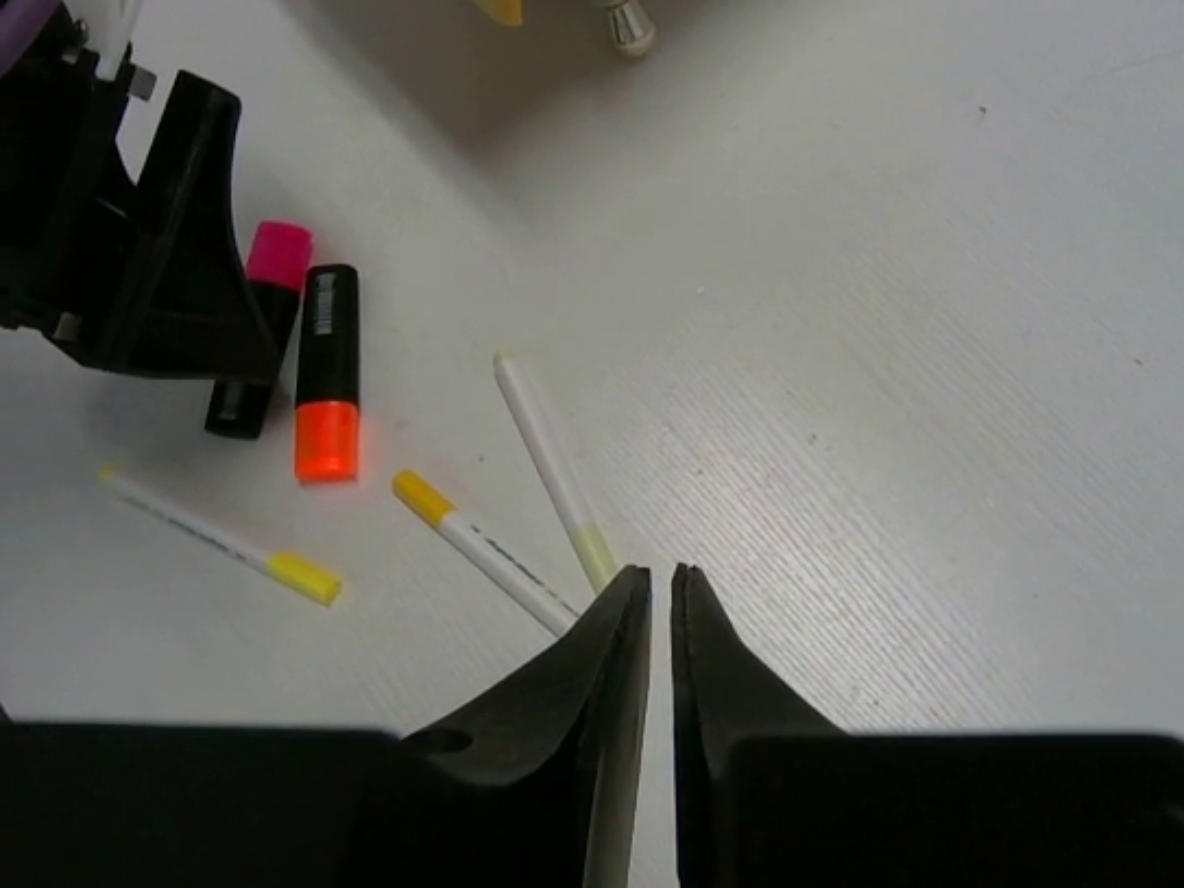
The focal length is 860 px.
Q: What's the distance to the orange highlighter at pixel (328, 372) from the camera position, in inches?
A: Seen from the camera, the orange highlighter at pixel (328, 372) lies at a depth of 15.0 in.
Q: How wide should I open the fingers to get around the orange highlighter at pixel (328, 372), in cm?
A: The estimated width of the orange highlighter at pixel (328, 372) is 2.7 cm.
